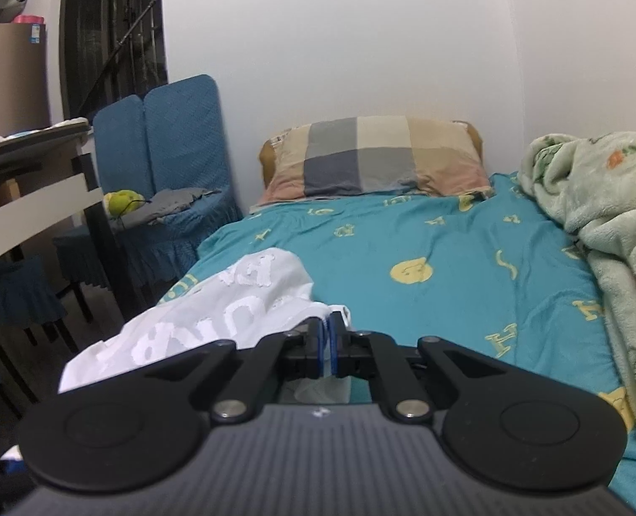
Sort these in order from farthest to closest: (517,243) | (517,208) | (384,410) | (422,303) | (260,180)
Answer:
(260,180) > (517,208) > (517,243) > (422,303) > (384,410)

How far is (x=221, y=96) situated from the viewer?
1159mm

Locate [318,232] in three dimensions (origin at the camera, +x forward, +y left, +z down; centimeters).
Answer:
(66.3, 0.0, -5.5)

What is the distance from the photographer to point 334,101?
1097 millimetres

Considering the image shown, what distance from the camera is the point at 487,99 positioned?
979 mm

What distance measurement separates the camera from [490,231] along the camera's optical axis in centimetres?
56.5

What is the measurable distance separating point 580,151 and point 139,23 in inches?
77.90

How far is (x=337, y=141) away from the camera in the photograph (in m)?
0.952

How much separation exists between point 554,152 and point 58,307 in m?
1.721

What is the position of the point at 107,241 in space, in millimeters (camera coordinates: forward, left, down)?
(718, 577, -41)

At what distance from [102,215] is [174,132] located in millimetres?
659

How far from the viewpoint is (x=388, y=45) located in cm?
96.8

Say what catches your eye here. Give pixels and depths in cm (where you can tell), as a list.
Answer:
- white shirt (216,320)
- teal bedsheet (443,253): 50.6 cm

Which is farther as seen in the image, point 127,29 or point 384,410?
point 127,29

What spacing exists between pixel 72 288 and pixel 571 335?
5.866ft

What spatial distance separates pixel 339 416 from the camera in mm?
56

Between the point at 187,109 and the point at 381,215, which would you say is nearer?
the point at 381,215

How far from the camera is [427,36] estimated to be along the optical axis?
0.922 metres
